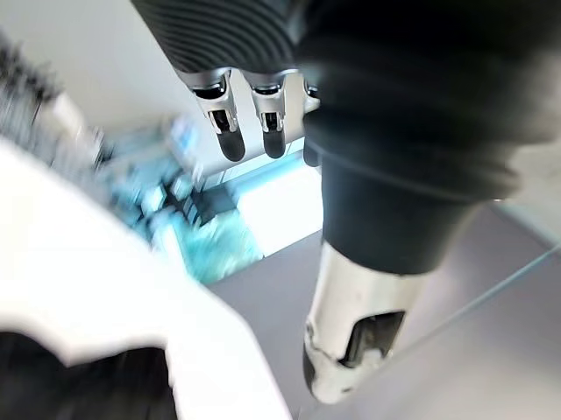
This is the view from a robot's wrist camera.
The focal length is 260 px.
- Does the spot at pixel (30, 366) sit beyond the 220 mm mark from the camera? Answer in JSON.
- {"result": false}
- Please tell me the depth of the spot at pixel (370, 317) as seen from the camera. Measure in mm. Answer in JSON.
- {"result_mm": 77}
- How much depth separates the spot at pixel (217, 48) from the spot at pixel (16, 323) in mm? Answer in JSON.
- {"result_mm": 72}
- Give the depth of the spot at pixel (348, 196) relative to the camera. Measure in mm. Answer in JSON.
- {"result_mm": 69}
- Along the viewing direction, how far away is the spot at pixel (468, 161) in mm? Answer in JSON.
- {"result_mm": 57}
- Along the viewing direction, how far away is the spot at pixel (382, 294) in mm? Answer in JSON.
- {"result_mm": 74}
